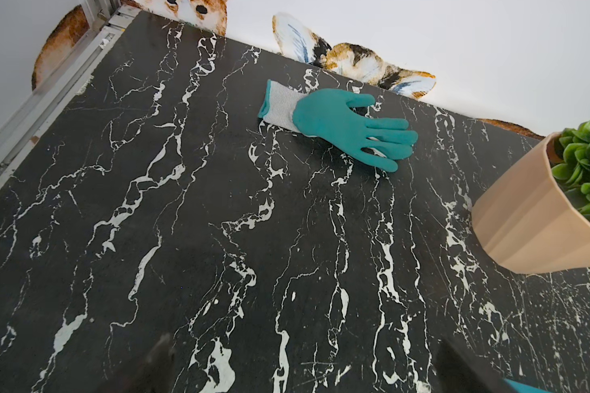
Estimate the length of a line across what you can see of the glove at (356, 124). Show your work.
Actual size ≈ 21.4 cm
Edges: (268, 87), (412, 147)
Size in the image = √((412 - 268)² + (147 - 87)²) = 156 px
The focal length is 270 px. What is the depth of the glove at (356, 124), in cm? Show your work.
Distance = focal length × actual size / size in the image = 270 × 21.4 / 156 = 37.0 cm
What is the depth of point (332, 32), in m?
0.438
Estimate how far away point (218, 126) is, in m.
0.346
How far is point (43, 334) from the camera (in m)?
0.214
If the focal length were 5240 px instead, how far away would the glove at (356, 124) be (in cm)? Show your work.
Distance = focal length × actual size / size in the image = 5240 × 21.4 / 156 = 718.8 cm
